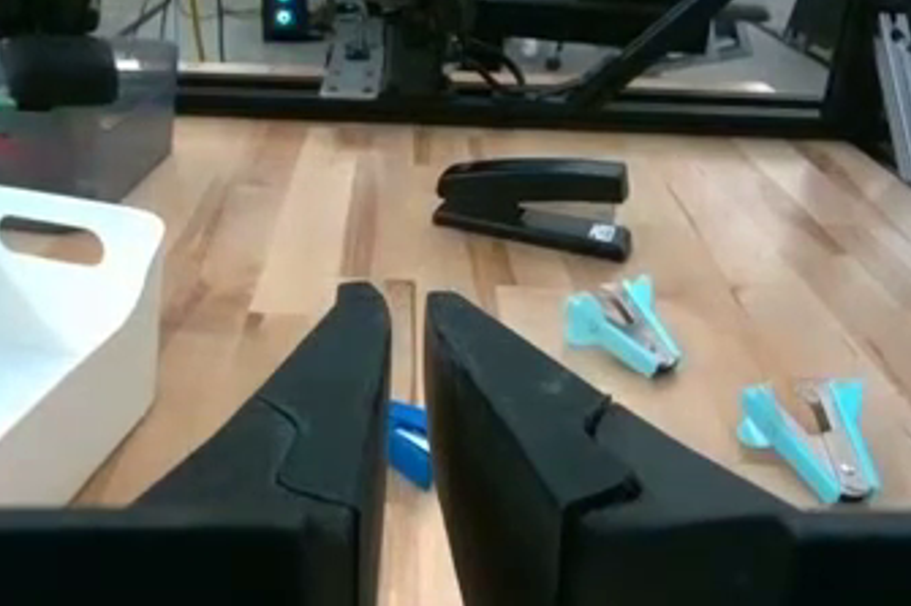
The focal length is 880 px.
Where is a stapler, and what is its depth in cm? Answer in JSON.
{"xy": [490, 188], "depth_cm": 56.2}
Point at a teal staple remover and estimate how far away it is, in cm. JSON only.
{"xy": [610, 313], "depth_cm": 46.4}
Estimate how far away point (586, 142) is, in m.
0.705
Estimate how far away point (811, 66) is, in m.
0.777
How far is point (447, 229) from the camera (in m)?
0.561
